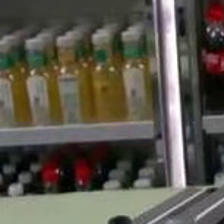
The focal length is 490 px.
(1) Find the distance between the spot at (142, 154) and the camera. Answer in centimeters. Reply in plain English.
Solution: The z-distance from the camera to the spot at (142, 154) is 133.8 cm.
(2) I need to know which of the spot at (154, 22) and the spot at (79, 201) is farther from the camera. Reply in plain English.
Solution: In this photo, of the spot at (154, 22) and the spot at (79, 201), the more distant one is the spot at (154, 22).
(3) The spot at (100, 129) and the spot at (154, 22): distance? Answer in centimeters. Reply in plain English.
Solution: The actual distance between the spot at (100, 129) and the spot at (154, 22) is close to 29.1 cm.
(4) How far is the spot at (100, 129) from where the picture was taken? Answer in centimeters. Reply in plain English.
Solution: Judging by eye, the spot at (100, 129) is 112.3 cm from the camera.
